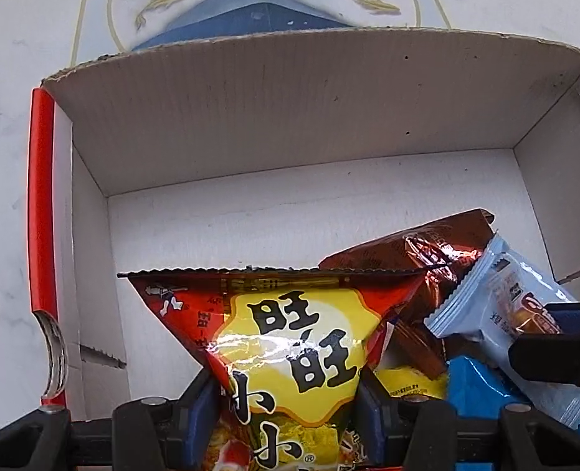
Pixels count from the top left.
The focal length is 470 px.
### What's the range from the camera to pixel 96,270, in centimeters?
21.0 cm.

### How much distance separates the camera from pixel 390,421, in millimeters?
103 mm.

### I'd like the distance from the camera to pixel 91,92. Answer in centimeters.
18.0 cm.

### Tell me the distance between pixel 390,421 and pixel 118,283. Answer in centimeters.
18.7 cm.

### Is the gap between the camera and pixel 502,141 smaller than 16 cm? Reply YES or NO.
NO.

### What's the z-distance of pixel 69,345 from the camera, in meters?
0.145 m.

